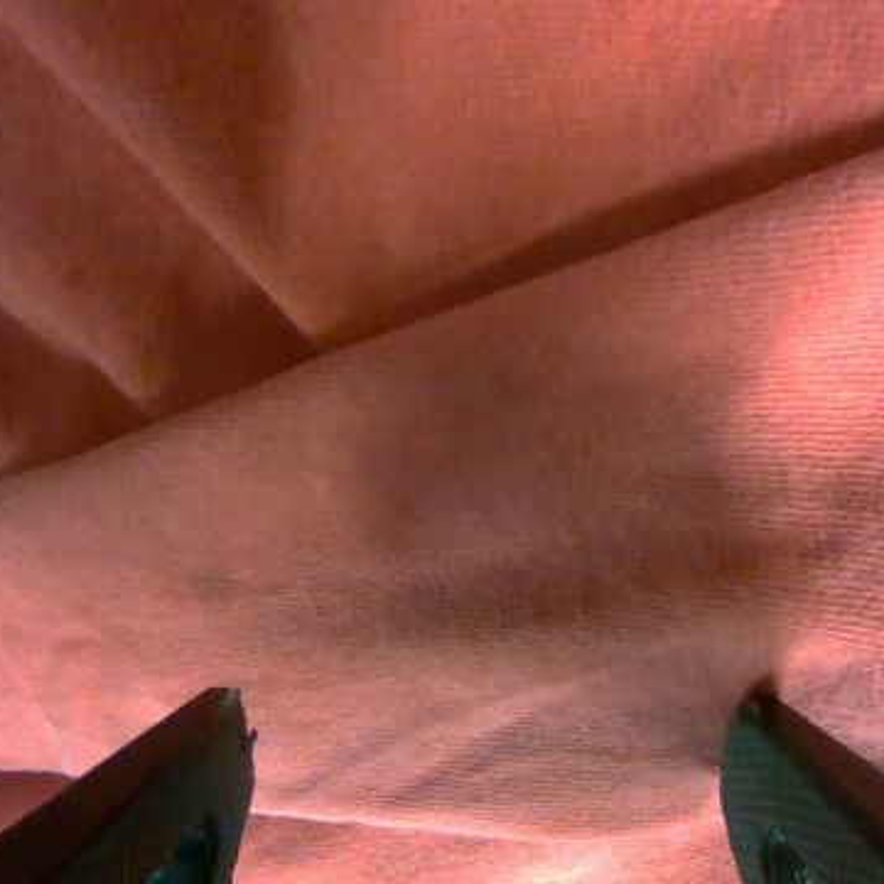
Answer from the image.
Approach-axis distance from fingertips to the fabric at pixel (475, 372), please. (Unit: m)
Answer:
0.012 metres
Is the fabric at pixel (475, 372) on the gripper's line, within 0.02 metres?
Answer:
No
